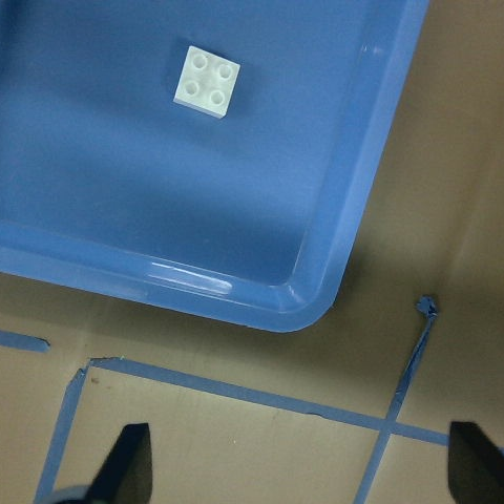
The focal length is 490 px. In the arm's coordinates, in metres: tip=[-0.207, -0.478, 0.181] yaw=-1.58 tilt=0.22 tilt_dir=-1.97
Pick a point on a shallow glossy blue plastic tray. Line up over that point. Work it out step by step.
Shallow glossy blue plastic tray: pixel (70, 177)
Spot straight below the gripper: (233, 299)
Offset right in the image ≈ -0.096 m
Offset up in the image ≈ 0.077 m
Image right, in the arm's axes = (cos(yaw), sin(yaw)) = (cos(-1.58), sin(-1.58)) = (-0.009, -1.000)
Image up, in the arm's axes = (-sin(yaw), cos(yaw)) = (1.000, -0.009)
Move = offset right × image right + offset up × image up = -0.096 × (-0.009, -1.000) + 0.077 × (1.000, -0.009) = (0.078, 0.095) m
New position = tip + move = (-0.207, -0.478) + (0.078, 0.095) = (-0.129, -0.383) m
Distance to move = √(0.078² + 0.095²) = 0.123 m
Already lined up (within 0.02 m)? 0.123 ≥ 0.02, so no
